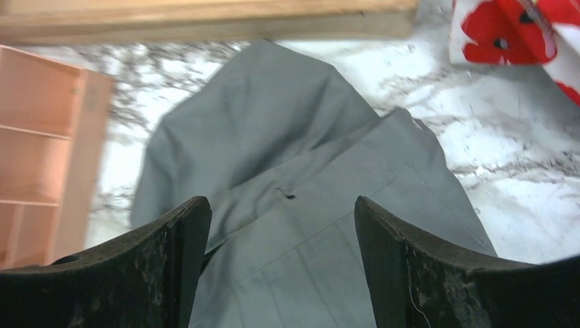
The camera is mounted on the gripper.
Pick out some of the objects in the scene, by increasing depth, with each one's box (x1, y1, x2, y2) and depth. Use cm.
red and white bag: [449, 0, 580, 106]; 18.6 cm
gray folded cloth: [131, 40, 495, 328]; 27.7 cm
wooden board: [0, 0, 418, 44]; 35.3 cm
wooden compartment box: [0, 46, 113, 269]; 37.0 cm

